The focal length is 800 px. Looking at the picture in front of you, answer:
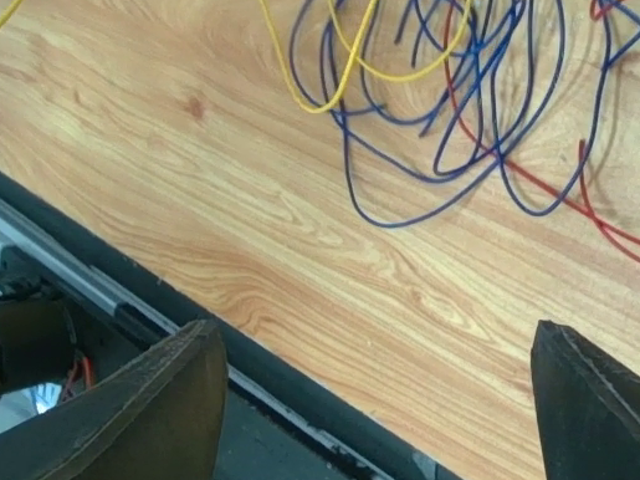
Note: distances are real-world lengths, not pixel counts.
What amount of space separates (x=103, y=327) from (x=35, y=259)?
105 mm

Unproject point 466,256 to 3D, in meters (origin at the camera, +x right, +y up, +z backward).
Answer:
(0.067, -0.008, -0.361)

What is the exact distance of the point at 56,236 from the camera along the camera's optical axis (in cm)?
64.3

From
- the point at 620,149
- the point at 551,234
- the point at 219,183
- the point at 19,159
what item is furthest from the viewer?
the point at 19,159

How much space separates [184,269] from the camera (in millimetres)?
509

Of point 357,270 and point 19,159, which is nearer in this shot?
point 357,270

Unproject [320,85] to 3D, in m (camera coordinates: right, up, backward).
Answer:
(0.001, 0.079, -0.412)

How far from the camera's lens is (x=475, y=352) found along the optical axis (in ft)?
1.195

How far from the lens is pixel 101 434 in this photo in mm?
94

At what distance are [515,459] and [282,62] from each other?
23.2 centimetres

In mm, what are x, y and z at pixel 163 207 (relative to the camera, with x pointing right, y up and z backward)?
(-98, 21, -518)

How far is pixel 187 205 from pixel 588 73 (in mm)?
271

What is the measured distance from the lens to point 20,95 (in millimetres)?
628

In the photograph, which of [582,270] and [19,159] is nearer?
[582,270]

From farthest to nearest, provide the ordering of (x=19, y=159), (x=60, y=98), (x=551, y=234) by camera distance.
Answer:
(x=19, y=159) → (x=60, y=98) → (x=551, y=234)

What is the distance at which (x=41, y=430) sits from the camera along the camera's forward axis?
0.096 meters

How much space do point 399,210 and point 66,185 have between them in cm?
30.5

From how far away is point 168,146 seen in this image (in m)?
0.506

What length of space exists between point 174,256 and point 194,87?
4.25 inches

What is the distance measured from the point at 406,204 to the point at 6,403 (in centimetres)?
44.9

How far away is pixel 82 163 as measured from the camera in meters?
0.577

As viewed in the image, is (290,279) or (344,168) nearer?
(344,168)

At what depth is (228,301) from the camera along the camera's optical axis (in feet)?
1.586
